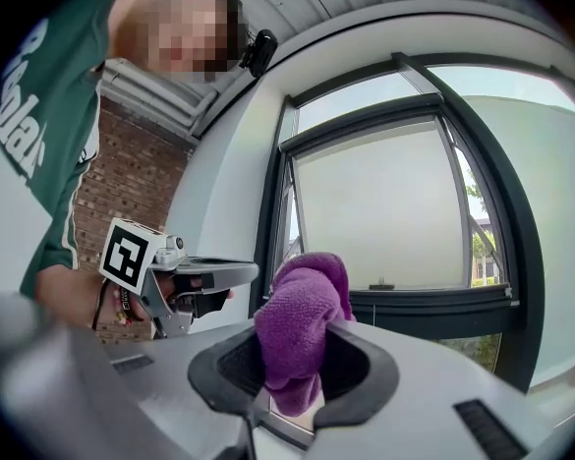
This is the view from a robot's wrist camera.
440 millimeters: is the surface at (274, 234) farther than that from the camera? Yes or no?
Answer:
Yes.
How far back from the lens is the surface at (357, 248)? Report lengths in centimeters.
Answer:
Looks like 58 centimeters.
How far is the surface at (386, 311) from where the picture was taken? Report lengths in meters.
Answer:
I'd say 0.32 meters.
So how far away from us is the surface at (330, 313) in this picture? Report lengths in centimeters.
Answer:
I'd say 8 centimeters.
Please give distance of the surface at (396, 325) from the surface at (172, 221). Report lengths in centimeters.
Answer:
I get 133 centimeters.
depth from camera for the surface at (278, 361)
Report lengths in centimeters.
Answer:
7 centimeters, roughly.
